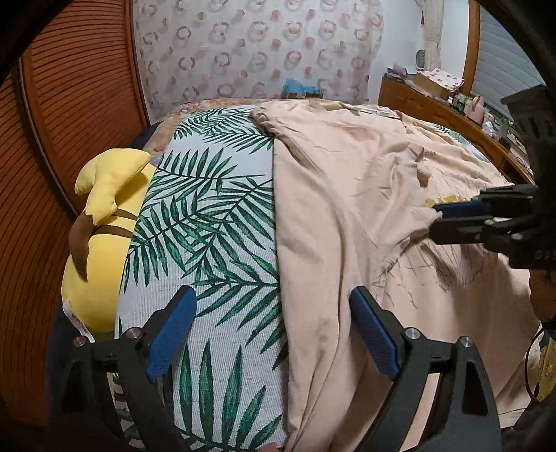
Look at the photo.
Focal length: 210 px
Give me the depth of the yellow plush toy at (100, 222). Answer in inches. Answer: 9.3 inches
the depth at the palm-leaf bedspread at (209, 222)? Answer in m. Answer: 0.150 meters
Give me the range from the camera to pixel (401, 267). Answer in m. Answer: 0.124 meters
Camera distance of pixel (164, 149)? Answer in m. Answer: 0.624 meters
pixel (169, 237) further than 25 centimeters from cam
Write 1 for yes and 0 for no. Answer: 0
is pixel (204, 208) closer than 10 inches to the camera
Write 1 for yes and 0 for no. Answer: 1
